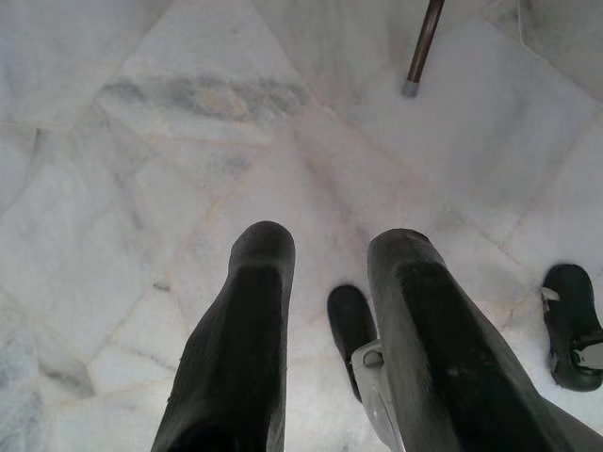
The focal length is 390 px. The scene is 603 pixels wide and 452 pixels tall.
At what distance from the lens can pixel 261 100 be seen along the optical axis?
0.651 m

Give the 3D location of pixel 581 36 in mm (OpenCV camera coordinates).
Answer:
(444, -302, 615)

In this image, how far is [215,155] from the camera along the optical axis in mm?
653

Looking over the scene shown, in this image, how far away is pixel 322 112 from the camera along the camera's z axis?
640mm

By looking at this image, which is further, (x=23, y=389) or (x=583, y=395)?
(x=23, y=389)

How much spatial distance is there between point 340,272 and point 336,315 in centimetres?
7.0

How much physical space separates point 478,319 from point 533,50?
71.1cm

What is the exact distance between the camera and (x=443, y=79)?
62.6 centimetres

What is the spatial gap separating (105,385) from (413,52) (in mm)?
762

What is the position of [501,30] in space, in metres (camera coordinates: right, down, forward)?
(0.321, -0.317, 0.625)

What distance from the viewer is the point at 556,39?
61.8 cm

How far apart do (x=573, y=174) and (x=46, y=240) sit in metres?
0.890

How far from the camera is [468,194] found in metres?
0.615

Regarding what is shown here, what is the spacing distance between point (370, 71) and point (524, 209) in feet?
1.094

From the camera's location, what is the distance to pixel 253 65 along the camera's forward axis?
655 mm

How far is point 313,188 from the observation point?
63.5 cm

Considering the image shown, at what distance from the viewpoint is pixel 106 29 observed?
68.4cm

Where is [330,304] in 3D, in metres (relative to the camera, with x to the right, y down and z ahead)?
(0.041, 0.128, 0.616)

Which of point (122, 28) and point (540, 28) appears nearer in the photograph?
point (540, 28)

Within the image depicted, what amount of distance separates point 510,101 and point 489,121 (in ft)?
0.155
